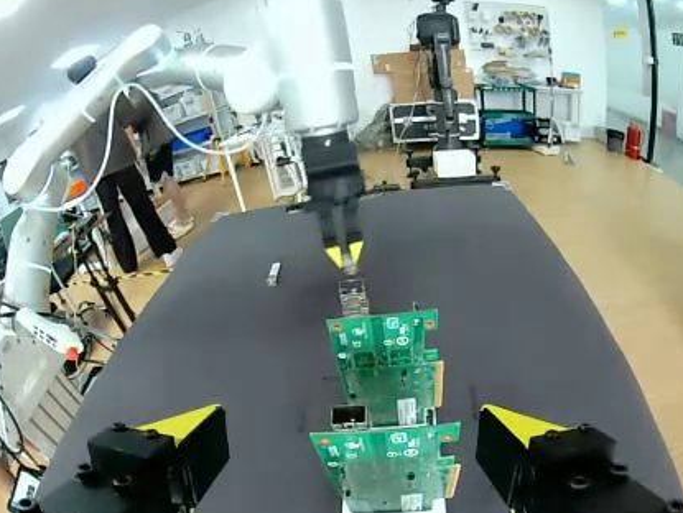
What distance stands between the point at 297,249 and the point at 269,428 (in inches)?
13.69

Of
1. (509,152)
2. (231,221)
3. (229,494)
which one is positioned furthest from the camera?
(509,152)

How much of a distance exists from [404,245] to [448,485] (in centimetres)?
41.3

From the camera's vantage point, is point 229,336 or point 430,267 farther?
point 430,267

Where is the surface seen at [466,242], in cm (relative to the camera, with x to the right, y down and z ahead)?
(19.5, -2.4, 52.0)

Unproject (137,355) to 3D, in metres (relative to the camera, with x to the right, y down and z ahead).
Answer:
(-0.299, 0.136, 0.428)

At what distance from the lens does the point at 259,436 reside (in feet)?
0.96

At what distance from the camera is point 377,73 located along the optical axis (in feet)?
10.74

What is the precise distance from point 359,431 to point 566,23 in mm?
4706

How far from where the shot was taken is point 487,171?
9.200ft

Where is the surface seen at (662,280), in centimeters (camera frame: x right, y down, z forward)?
(169.0, 7.5, 125.2)

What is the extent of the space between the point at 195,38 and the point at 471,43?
323.5 centimetres

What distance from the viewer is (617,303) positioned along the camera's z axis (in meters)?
1.23

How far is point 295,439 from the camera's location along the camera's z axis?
0.28m

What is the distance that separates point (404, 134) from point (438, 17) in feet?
3.97

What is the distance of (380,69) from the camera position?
316.6 centimetres

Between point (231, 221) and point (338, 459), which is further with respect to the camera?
point (231, 221)

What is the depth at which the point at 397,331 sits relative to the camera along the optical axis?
0.20 m

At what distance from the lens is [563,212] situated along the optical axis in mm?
1994

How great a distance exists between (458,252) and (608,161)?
3.58 meters

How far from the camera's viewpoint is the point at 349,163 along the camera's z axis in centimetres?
40.2

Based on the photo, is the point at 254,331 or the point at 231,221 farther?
the point at 231,221

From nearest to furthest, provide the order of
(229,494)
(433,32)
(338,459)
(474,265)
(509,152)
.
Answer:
(338,459) → (229,494) → (474,265) → (433,32) → (509,152)
